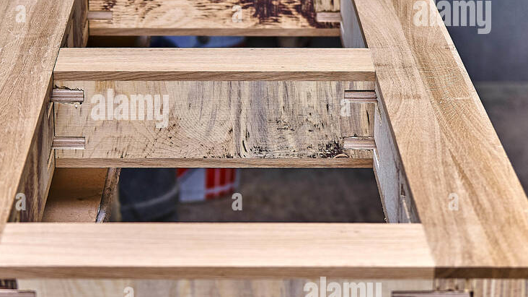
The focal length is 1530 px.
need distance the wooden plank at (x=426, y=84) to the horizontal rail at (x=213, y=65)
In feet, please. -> 0.6 ft
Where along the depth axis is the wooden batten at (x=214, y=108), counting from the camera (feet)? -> Its depth is about 4.8 ft.
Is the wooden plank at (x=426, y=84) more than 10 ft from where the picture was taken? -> No
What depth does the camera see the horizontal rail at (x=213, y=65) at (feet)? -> Its depth is about 4.7 ft.
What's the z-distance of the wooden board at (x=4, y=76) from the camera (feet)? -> Roughly 4.7 ft.
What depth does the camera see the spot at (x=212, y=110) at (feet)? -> Close to 4.8 ft.
